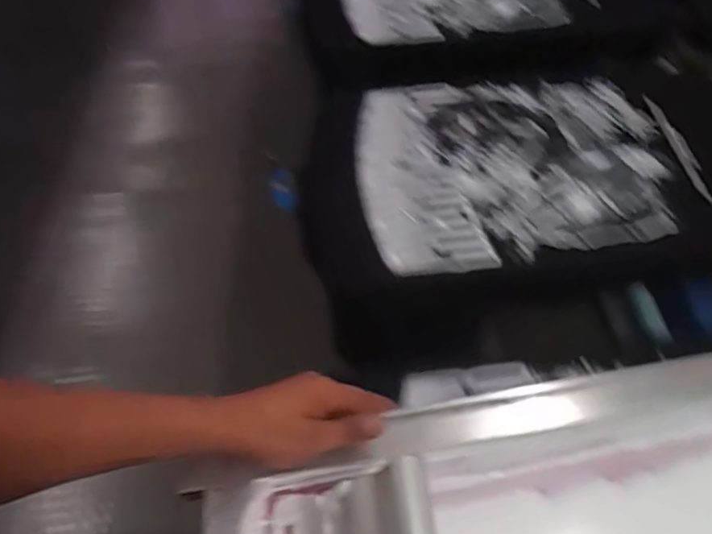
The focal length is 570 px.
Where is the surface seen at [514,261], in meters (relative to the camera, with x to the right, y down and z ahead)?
(0.203, -0.007, 0.712)

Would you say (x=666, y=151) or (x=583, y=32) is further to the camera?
(x=583, y=32)

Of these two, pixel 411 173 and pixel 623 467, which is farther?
pixel 411 173

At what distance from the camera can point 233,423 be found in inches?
16.98

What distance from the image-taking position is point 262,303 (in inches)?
79.89

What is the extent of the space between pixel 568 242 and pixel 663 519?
0.353 m

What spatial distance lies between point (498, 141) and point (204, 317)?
1476 millimetres

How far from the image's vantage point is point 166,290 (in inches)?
78.03

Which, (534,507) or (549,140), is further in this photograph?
(549,140)

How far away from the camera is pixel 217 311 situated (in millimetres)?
2023

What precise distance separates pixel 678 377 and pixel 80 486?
4.458 feet

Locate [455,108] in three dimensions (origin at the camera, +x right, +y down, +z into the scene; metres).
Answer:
(0.157, -0.250, 0.879)

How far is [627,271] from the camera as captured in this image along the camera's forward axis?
763 millimetres

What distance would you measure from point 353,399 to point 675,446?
0.286 metres

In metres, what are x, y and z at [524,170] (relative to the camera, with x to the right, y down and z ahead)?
(0.237, -0.136, 0.778)

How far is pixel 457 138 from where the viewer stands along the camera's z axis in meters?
0.830

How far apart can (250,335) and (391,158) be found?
1.396 metres

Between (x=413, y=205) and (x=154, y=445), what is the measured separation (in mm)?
461

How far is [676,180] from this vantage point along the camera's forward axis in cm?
73.9

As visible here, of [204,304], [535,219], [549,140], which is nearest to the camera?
[535,219]

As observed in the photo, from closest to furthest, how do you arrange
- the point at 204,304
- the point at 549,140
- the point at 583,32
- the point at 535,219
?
the point at 535,219 < the point at 549,140 < the point at 583,32 < the point at 204,304

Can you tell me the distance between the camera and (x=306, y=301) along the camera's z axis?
201.4cm

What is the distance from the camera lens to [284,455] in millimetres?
441
